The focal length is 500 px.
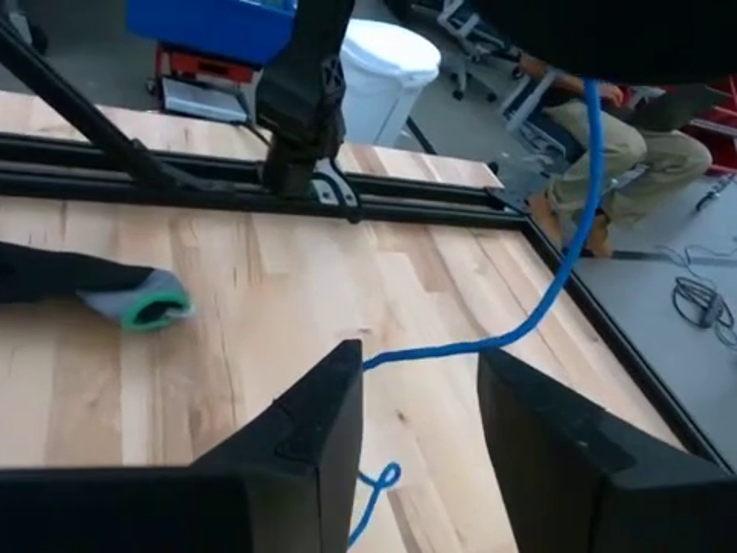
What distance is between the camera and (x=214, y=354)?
0.409 meters

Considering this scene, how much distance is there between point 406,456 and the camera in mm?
401

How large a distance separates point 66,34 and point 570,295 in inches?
92.40

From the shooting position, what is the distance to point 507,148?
2.962m

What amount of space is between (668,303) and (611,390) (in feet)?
6.991

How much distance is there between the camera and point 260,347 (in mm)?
429

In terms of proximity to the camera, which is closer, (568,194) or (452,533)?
(452,533)

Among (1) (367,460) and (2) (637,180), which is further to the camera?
(2) (637,180)

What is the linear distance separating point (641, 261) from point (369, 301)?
2466 mm

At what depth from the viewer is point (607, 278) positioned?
2.282m

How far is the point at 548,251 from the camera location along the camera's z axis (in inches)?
27.52

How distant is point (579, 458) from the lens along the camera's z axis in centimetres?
6.2

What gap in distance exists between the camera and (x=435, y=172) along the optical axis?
76.6 cm

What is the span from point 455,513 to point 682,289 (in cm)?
258.8

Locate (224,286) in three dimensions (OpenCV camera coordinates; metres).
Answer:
(-0.134, 0.009, 0.465)

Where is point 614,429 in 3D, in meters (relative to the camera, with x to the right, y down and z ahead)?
(0.034, 0.021, 0.068)

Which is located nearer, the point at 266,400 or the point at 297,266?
the point at 266,400

